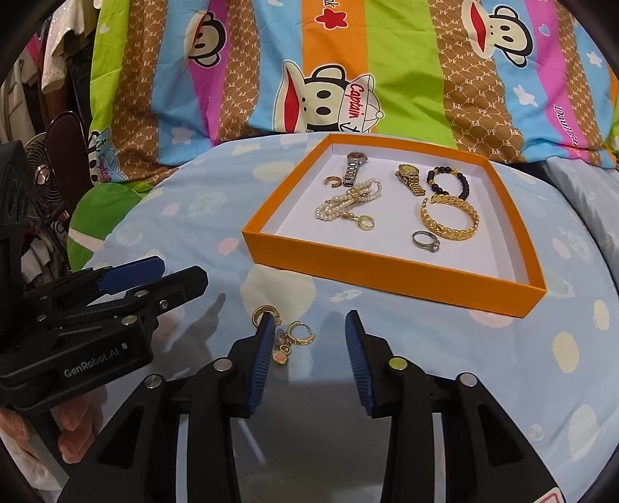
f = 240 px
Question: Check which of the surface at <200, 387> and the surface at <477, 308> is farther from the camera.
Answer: surface at <477, 308>

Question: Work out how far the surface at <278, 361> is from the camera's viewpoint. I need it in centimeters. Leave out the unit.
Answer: 12.6

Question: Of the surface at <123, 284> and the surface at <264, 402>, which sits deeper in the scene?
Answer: surface at <123, 284>

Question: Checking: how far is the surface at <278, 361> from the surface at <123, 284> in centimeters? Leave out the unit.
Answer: 12.6

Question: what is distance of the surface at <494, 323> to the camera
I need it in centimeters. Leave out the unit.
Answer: 11.8

